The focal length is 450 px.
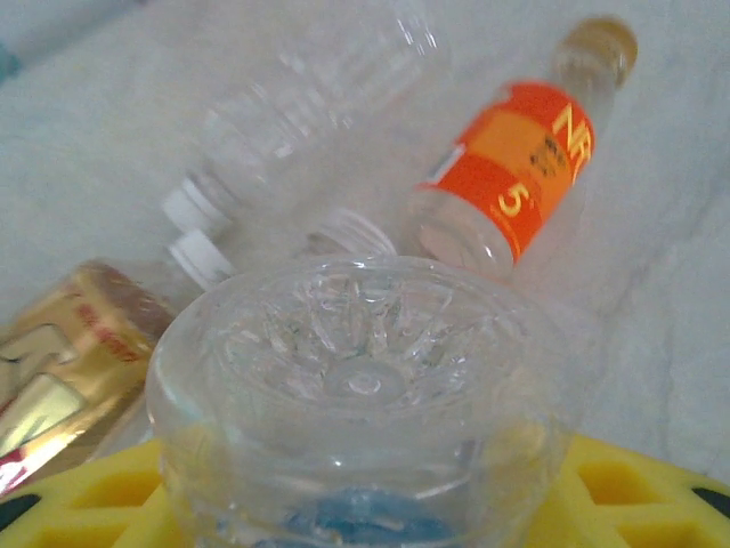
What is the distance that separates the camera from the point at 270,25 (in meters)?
0.29

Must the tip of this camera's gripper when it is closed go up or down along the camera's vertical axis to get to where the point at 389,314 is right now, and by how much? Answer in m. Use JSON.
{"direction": "up", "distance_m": 0.027}

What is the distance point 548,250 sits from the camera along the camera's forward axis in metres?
0.24

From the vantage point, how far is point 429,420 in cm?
6.9

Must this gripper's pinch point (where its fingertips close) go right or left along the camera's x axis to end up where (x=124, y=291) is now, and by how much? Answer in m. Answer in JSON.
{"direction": "left", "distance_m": 0.100}

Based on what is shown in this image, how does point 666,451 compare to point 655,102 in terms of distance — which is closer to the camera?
point 666,451

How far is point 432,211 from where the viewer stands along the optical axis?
188mm

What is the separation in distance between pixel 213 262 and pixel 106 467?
13.7 centimetres

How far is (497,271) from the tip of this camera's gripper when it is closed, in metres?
0.12

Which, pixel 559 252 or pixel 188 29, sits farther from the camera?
pixel 188 29

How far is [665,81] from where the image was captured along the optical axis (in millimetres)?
267

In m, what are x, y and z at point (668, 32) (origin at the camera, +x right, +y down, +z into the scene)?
(0.194, -0.152, 0.278)

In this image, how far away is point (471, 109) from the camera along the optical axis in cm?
26.8

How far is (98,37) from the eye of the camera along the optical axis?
0.983 ft

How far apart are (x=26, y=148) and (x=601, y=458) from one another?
13.25 inches

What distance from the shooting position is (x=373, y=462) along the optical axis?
60 millimetres

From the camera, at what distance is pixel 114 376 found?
0.18 m

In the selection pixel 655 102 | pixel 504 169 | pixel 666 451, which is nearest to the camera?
pixel 504 169

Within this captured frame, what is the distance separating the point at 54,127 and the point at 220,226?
14.7 cm

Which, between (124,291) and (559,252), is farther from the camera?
(559,252)

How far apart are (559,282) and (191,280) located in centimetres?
18.3

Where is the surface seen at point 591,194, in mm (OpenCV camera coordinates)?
(130, -45, 247)

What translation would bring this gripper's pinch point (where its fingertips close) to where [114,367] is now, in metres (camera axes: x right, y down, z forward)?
(-0.097, 0.001, 0.082)

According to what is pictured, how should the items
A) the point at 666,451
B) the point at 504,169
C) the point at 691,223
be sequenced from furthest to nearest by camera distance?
the point at 691,223, the point at 666,451, the point at 504,169

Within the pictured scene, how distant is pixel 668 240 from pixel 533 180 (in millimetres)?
107

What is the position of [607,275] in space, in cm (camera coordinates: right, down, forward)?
(13.1, 0.0, 23.3)

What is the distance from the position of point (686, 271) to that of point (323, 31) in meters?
0.26
